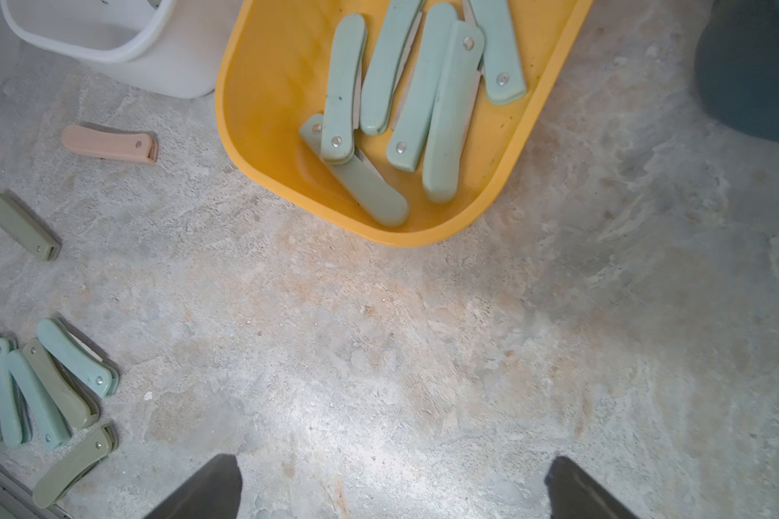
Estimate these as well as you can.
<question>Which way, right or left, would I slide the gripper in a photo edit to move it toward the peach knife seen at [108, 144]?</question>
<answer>Left</answer>
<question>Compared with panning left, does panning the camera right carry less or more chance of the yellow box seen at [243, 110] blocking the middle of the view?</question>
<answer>Less</answer>
